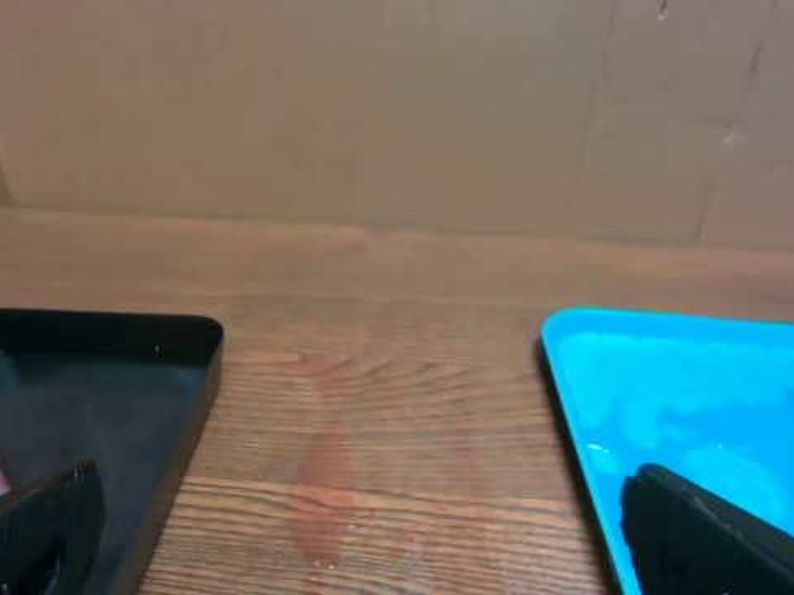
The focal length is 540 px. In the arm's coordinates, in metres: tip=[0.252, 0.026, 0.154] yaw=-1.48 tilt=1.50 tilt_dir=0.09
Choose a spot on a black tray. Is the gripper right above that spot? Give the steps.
Black tray: pixel (75, 385)
Where the gripper would land: below the image
Offset right in the image ≈ -0.189 m
Offset up in the image ≈ 0.217 m
Image right, in the arm's axes = (cos(yaw), sin(yaw)) = (cos(-1.48), sin(-1.48)) = (0.091, -0.996)
Image up, in the arm's axes = (-sin(yaw), cos(yaw)) = (0.996, 0.091)
Move = offset right · image right + offset up · image up = -0.189 · (0.091, -0.996) + 0.217 · (0.996, 0.091) = (0.199, 0.208) m
New position = tip + move = (0.252, 0.026) + (0.199, 0.208) = (0.451, 0.234) m
Length of the move = √(0.199² + 0.208²) = 0.288 m
Lined up (within 0.02 m)? 0.288 ≥ 0.02, so no
